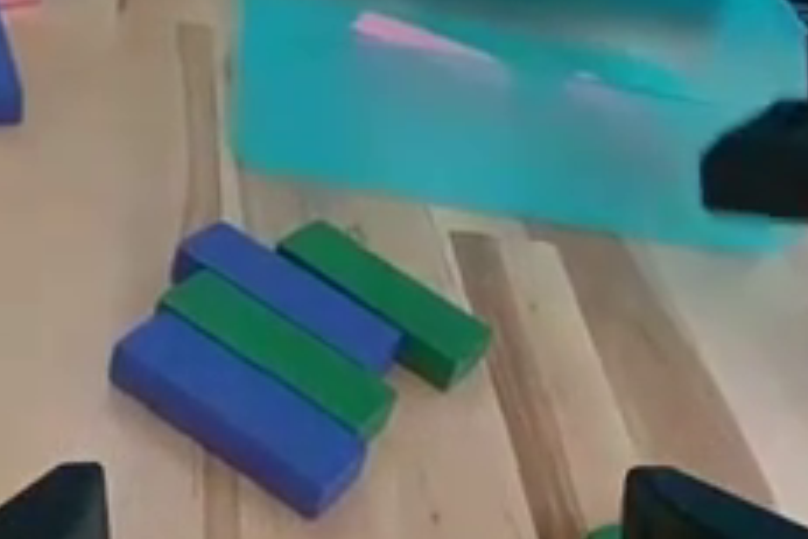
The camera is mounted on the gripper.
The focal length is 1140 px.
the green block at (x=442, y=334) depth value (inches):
14
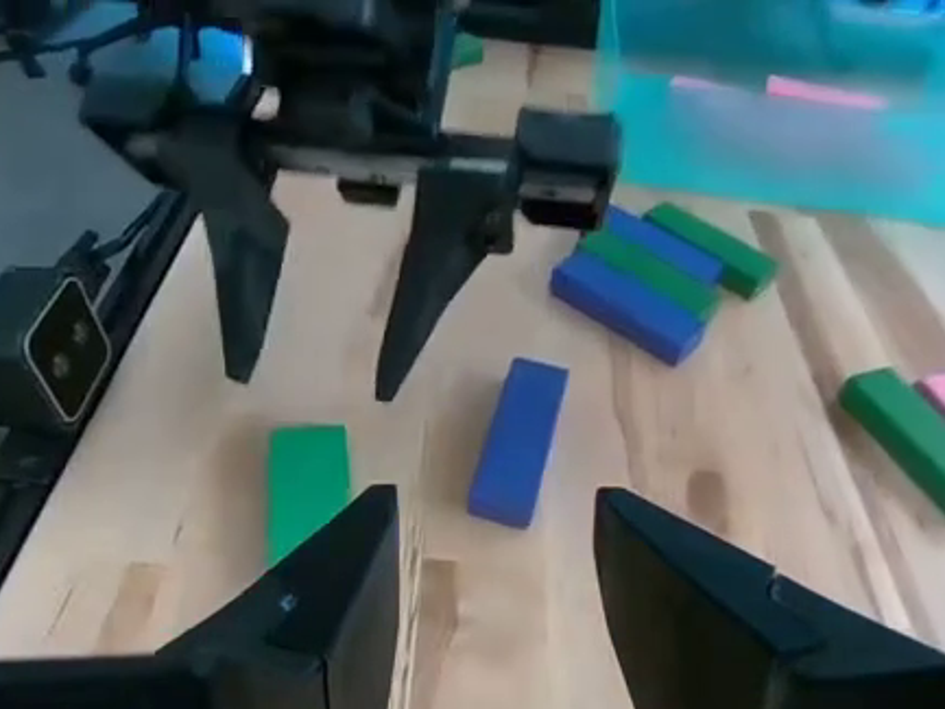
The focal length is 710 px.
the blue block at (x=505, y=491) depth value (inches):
10
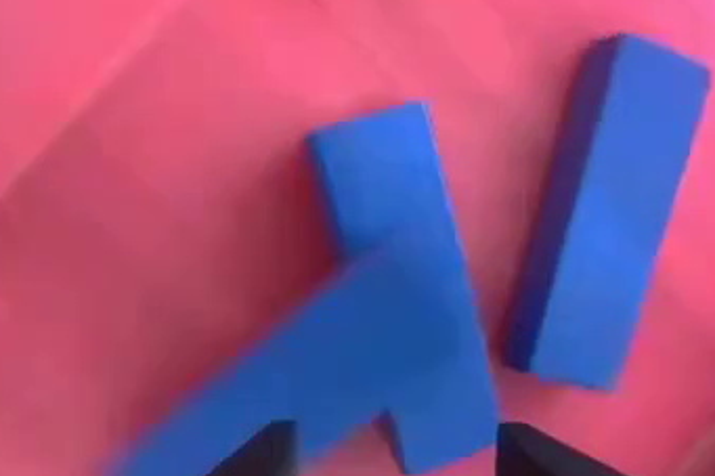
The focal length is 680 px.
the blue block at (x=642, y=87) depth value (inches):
5
